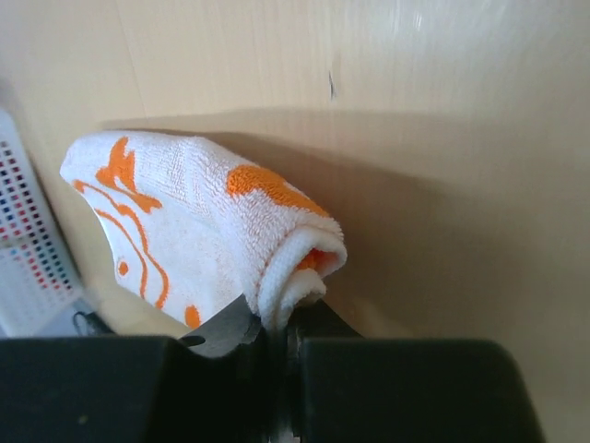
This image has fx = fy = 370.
Query: How far is the spot at (208, 45) from the spot at (267, 306) in cm?
Result: 11.0 cm
Query: Please determine how far apart the spot at (455, 13) and the spot at (116, 39) are. Answer in cm.
Result: 18.9 cm
Query: Give me the range from the camera to the spot at (267, 306). Answer in cm.
Result: 9.6 cm
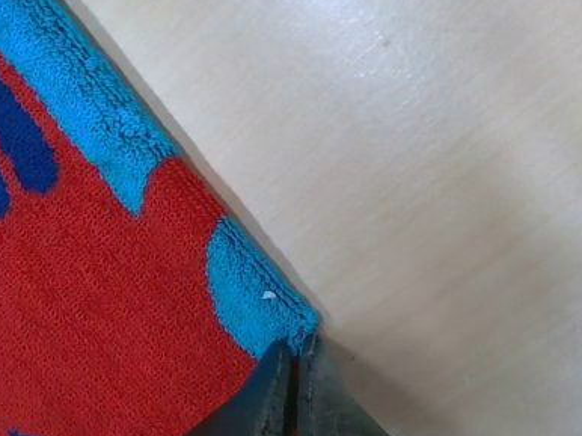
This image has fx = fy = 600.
Query: How far is the spot at (80, 246) from the spot at (222, 147) in cm?
Result: 4.5 cm
Query: Please determine how far apart the spot at (86, 14) and the spot at (335, 335) are. Answer in cm.
Result: 9.9 cm
Query: Give me the range from the camera to the spot at (240, 307). Answer in cm.
Result: 14.5 cm
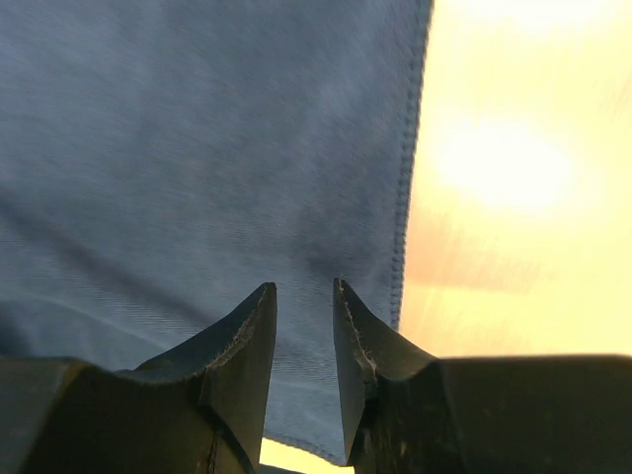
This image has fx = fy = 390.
Query: How far is the spot at (207, 240) from the spot at (201, 90) in cm?
Result: 6.0 cm
Query: Please determine how far apart the spot at (193, 261) and the spot at (212, 36) are. Answer in cm.
Result: 8.9 cm
Query: Give me the range from the camera to the spot at (193, 261). Answer in cm.
Result: 16.9 cm
